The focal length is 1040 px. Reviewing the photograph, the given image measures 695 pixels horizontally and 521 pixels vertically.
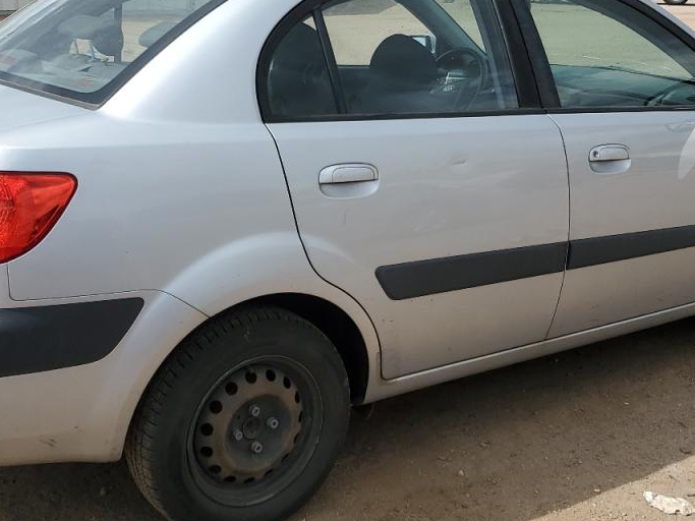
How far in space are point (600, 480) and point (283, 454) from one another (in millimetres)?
1098

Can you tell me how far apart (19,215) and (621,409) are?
246cm

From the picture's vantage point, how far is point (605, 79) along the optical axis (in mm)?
3811

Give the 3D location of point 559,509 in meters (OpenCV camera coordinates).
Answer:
(0.65, 0.77, 3.24)

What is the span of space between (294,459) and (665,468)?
4.30 feet

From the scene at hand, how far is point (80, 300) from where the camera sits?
8.20ft

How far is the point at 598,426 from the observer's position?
3799 millimetres

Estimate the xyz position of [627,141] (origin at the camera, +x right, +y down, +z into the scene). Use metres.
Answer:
(0.97, -0.41, 3.60)

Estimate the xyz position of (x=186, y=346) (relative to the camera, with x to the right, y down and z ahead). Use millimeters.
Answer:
(-422, 225, 2715)

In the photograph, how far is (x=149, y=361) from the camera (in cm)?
263

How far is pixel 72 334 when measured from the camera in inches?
98.6

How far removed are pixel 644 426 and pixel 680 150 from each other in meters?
1.02

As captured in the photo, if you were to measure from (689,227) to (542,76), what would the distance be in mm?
866

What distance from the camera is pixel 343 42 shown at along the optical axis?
3.12 meters

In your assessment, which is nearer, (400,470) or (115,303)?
(115,303)

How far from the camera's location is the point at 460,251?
3196 mm

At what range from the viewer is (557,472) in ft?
11.4

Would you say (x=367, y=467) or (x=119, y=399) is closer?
(x=119, y=399)

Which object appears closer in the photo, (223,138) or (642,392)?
(223,138)

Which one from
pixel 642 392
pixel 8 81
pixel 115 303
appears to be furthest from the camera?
pixel 642 392

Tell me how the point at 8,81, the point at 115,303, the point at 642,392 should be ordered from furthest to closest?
1. the point at 642,392
2. the point at 8,81
3. the point at 115,303

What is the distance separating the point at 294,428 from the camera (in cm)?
303

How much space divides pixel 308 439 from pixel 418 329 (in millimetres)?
480
